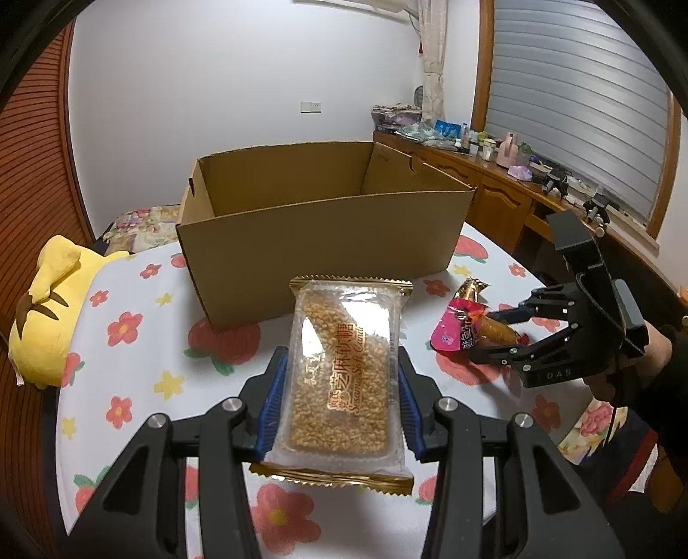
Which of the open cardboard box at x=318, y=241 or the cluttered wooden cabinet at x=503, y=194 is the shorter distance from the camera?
The open cardboard box.
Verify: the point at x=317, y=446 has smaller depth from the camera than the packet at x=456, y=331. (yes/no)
Yes.
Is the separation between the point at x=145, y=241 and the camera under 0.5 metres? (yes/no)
No.
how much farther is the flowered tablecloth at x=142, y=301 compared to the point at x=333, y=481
0.188 metres.
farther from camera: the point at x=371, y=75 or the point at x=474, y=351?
The point at x=371, y=75.
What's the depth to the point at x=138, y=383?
0.182 metres.
